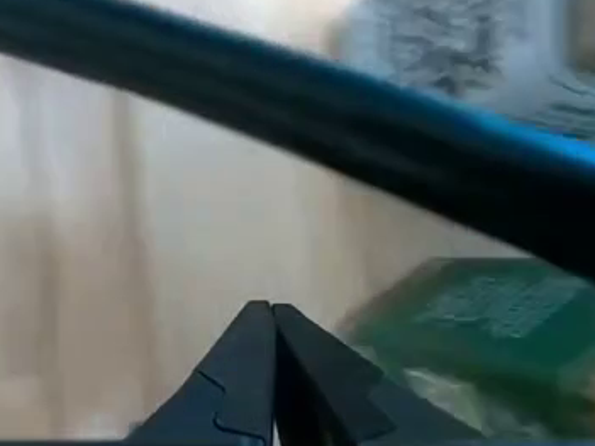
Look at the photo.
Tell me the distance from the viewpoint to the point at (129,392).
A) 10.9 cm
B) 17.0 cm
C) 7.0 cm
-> B
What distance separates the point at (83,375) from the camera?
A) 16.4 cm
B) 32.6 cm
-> A
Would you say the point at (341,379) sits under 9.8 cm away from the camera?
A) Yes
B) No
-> A
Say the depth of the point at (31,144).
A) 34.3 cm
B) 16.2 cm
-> B
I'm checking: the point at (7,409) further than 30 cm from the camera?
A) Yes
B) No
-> B
